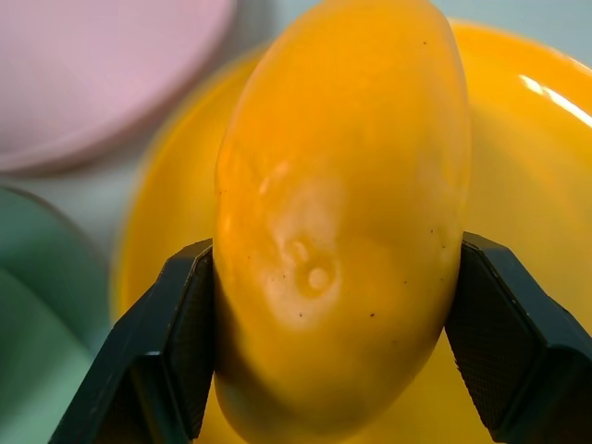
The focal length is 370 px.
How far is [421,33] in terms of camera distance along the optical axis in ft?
0.246

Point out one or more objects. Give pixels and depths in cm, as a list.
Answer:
- yellow-orange mango [342,222]: 6.5 cm

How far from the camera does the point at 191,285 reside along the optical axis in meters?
0.068

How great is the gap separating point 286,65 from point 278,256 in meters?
0.038

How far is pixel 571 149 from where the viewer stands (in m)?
0.141

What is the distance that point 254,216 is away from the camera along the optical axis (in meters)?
0.069

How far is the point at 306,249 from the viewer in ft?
0.215

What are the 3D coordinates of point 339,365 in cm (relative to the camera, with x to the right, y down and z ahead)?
(0.9, 2.6, 6.6)

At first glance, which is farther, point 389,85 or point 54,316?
point 54,316

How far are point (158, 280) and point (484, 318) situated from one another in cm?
6.3

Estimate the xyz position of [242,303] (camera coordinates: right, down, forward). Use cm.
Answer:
(-0.9, 1.6, 7.0)

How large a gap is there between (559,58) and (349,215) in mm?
132

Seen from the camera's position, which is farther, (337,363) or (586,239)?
(586,239)

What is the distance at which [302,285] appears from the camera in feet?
0.215

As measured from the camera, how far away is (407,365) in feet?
0.231

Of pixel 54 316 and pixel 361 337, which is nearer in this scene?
pixel 361 337

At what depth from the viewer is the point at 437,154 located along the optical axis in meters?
0.069

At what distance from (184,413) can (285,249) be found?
3.4cm
